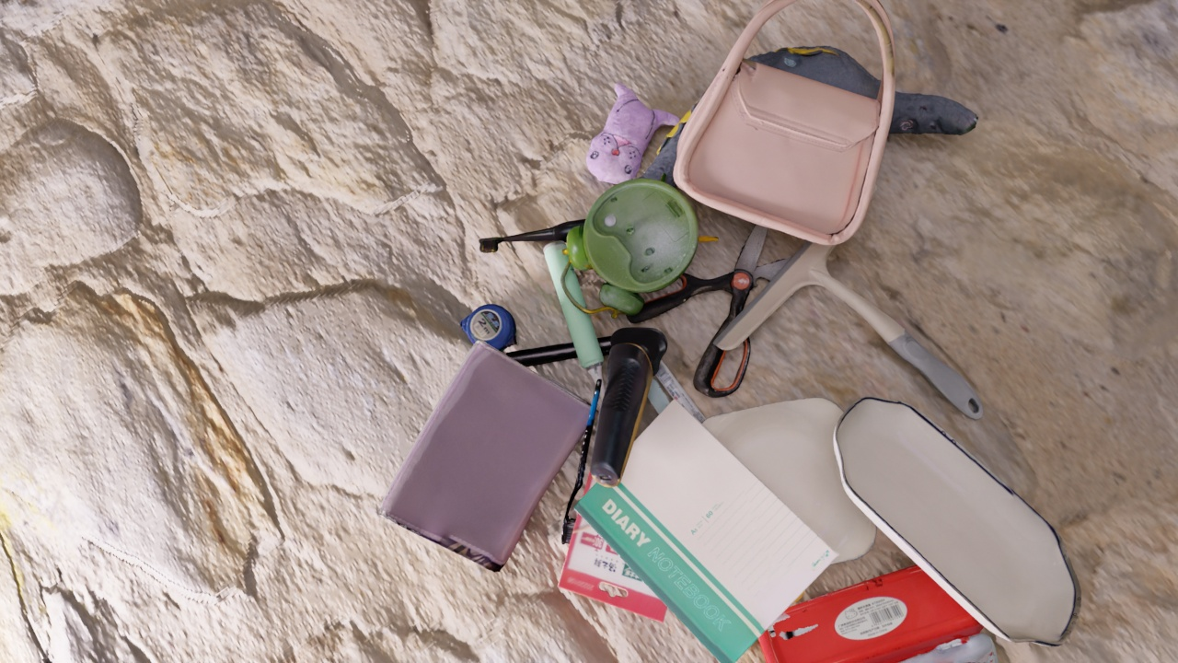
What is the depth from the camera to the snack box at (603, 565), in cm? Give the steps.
Edge pixels: (560, 573), (667, 609)
Physical size across the line of sight ≈ 11.3 cm
Size in the image = √((667 - 560)² + (609 - 573)²) = 113 px
Focal length ≈ 840 px
Depth = focal length · physical size / size in the image = 840 · 11.3 / 113 = 84.0 cm
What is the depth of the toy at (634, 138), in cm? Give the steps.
Edge pixels: (643, 104), (599, 181)
Physical size across the line of sight ≈ 9.9 cm
Size in the image = √((643 - 599)² + (181 - 104)²) = 89 px
Depth = focal length · physical size / size in the image = 840 · 9.9 / 89 = 93.4 cm
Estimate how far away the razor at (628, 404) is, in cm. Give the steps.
Edge pixels: (650, 327), (596, 479)
Physical size across the line of sight ≈ 16.0 cm
Size in the image = √((650 - 596)² + (479 - 327)²) = 161 px
Depth = focal length · physical size / size in the image = 840 · 16.0 / 161 = 83.5 cm
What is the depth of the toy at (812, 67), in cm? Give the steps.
Edge pixels: (645, 169), (977, 115)
Physical size across the line of sight ≈ 35.2 cm
Size in the image = √((977 - 645)² + (169 - 115)²) = 336 px
Depth = focal length · physical size / size in the image = 840 · 35.2 / 336 = 88.0 cm
